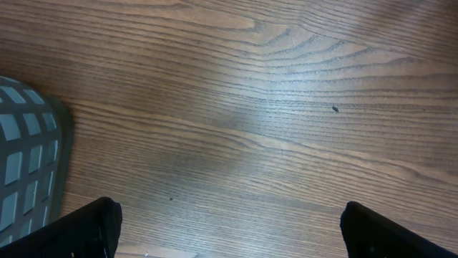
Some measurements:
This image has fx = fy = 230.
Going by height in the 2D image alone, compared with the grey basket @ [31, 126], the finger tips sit lower.
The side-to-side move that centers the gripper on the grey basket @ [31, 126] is 0.16 m to the left.
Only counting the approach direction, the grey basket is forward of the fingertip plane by 0.09 m.
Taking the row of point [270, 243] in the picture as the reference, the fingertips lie above it.
